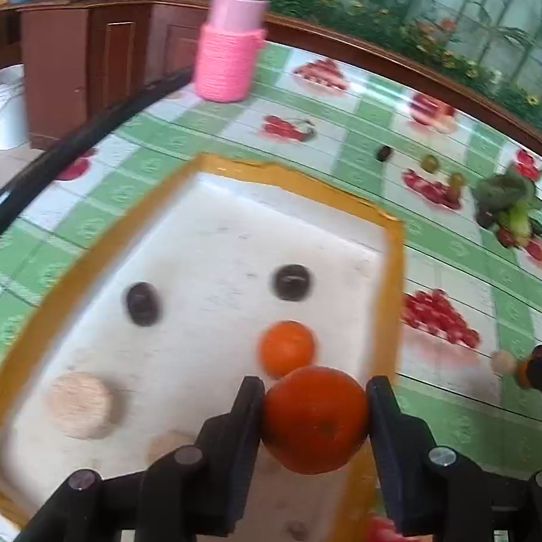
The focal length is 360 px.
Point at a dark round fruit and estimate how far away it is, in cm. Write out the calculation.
Location: (290, 281)
Endpoints: (272, 282), (310, 282)
Apparent span = 310 - 272 = 38 px
Physical span ≈ 2.6 cm
Distance from the camera = focal length × physical span / apparent span = 360 × 2.6 / 38 = 24.6 cm
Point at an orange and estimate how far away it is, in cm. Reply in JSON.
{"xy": [313, 428], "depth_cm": 9.5}
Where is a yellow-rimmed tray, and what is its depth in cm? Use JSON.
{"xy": [208, 235], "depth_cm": 26.8}
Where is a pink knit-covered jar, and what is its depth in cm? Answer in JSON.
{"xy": [231, 35], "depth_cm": 33.7}
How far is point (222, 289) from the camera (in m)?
0.24
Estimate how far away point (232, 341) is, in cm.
22.2
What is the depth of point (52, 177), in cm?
25.2
